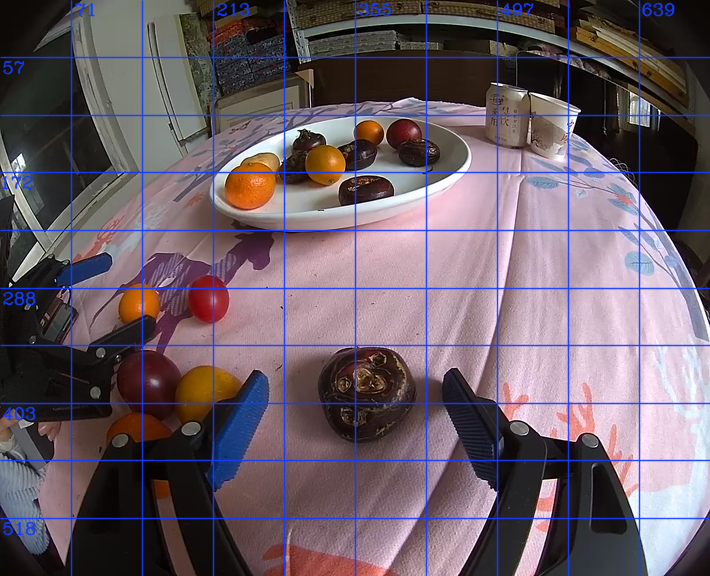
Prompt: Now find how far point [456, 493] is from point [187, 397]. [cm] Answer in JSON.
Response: {"estimate_cm": 12.1}

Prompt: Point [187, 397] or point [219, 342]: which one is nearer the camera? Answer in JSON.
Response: {"estimate": "point [187, 397]"}

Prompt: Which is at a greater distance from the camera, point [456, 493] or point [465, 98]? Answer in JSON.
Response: {"estimate": "point [465, 98]"}

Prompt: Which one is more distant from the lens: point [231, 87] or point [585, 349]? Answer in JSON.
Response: {"estimate": "point [231, 87]"}

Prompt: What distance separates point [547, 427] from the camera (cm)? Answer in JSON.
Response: {"estimate_cm": 9.3}

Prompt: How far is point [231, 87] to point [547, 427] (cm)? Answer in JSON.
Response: {"estimate_cm": 179.9}

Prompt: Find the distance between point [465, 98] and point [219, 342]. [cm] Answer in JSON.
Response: {"estimate_cm": 115.3}

